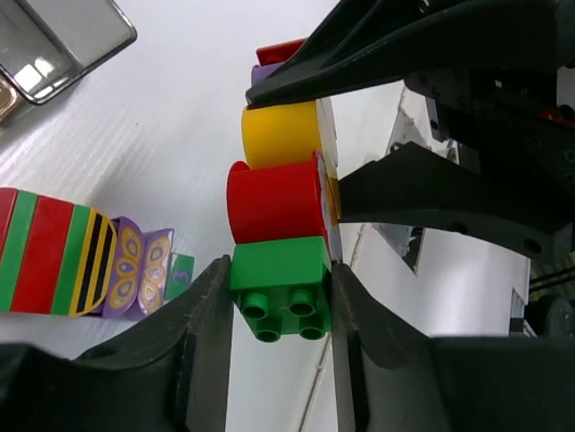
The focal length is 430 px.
- depth reading for the spot at pixel (x=209, y=28): 379 mm.
- closer one (the spot at pixel (x=447, y=201), the spot at pixel (x=176, y=26)): The spot at pixel (x=447, y=201).
- distance between the spot at pixel (x=288, y=271) and the spot at pixel (x=160, y=286): 169 mm.
- farther object (the spot at pixel (x=552, y=366) | the spot at pixel (x=160, y=286)): The spot at pixel (x=160, y=286).
- range to the spot at pixel (x=100, y=82): 303 mm.
- range to the spot at pixel (x=288, y=271): 136 mm.
